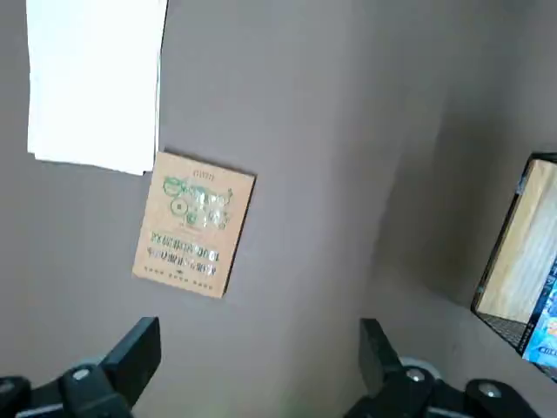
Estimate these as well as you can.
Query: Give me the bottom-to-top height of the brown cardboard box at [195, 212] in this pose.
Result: 2.0 centimetres.
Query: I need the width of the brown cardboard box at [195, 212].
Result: 17.2 centimetres.
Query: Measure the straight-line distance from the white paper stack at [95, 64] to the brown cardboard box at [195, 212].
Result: 29.8 centimetres.
